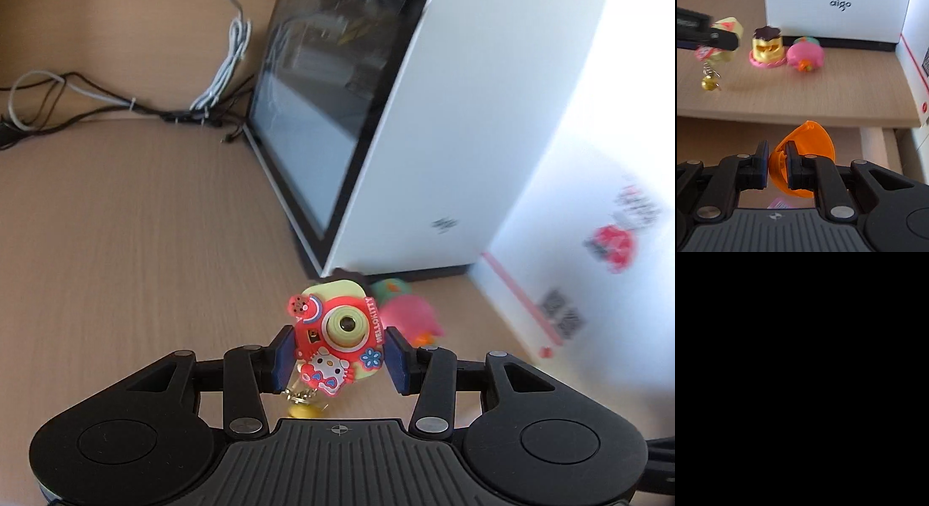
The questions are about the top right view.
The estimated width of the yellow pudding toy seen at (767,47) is 1.9 inches.
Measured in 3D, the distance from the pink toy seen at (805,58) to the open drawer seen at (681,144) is 10.1 inches.
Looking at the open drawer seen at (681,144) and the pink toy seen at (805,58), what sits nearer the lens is the pink toy.
